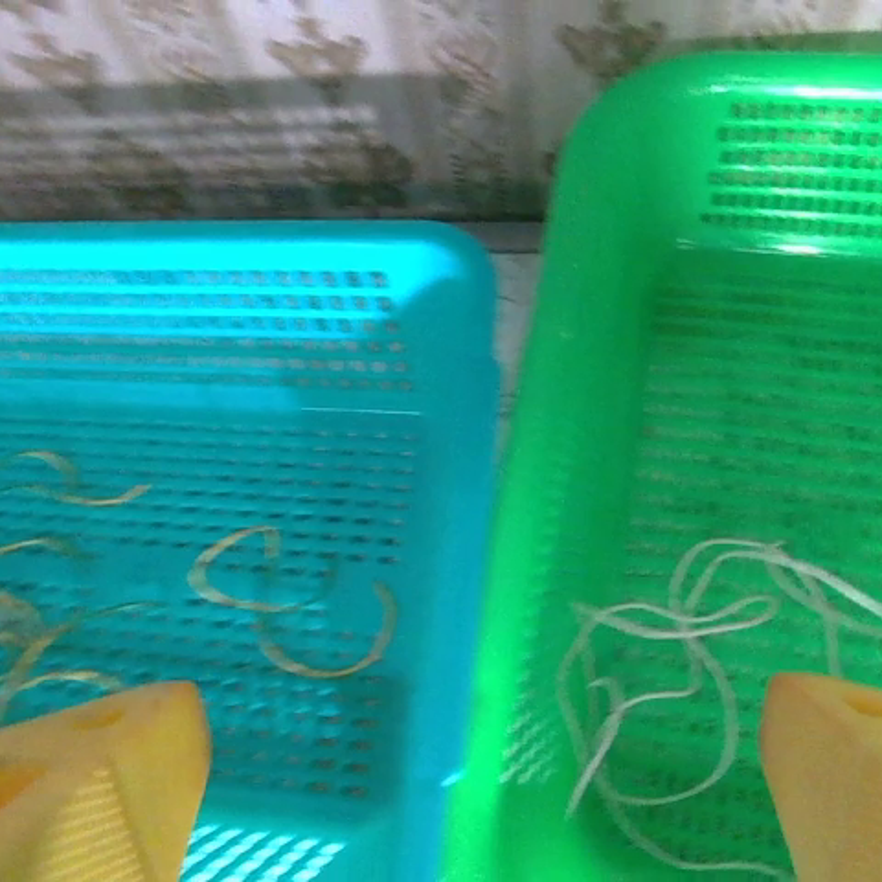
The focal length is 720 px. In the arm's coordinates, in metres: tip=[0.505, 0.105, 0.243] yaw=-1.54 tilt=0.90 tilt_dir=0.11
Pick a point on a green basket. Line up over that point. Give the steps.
Green basket: pixel (838, 83)
Going straight down, the gripper lands at: (533, 762)
Offset right in the picture: about 0.147 m
Offset up in the picture: about 0.262 m
Picture right, in the arm's axes = (cos(yaw), sin(yaw)) = (cos(-1.54), sin(-1.54)) = (0.031, -1.000)
Picture up, in the arm's axes = (-sin(yaw), cos(yaw)) = (1.000, 0.031)
Move = offset right * picture right + offset up * picture up = 0.147 * (0.031, -1.000) + 0.262 * (1.000, 0.031) = (0.267, -0.139) m
New position = tip + move = (0.505, 0.105) + (0.267, -0.139) = (0.772, -0.034) m
Length of the move = sqrt(0.267^2 + (-0.139)^2) = 0.301 m
Lined up to begin with (within 0.02 m)? 0.301 >= 0.02, so no
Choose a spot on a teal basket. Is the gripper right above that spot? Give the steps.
Teal basket: pixel (250, 248)
Going straight down, the gripper lands at: (533, 762)
Offset right in the picture: about -0.105 m
Offset up in the picture: about 0.194 m
Picture right, in the arm's axes = (cos(yaw), sin(yaw)) = (cos(-1.54), sin(-1.54)) = (0.031, -1.000)
Picture up, in the arm's axes = (-sin(yaw), cos(yaw)) = (1.000, 0.031)
Move = offset right * picture right + offset up * picture up = -0.105 * (0.031, -1.000) + 0.194 * (1.000, 0.031) = (0.191, 0.111) m
New position = tip + move = (0.505, 0.105) + (0.191, 0.111) = (0.696, 0.216) m
Length of the move = sqrt(0.191^2 + 0.111^2) = 0.221 m
Lined up (within 0.02 m)? 0.221 >= 0.02, so no
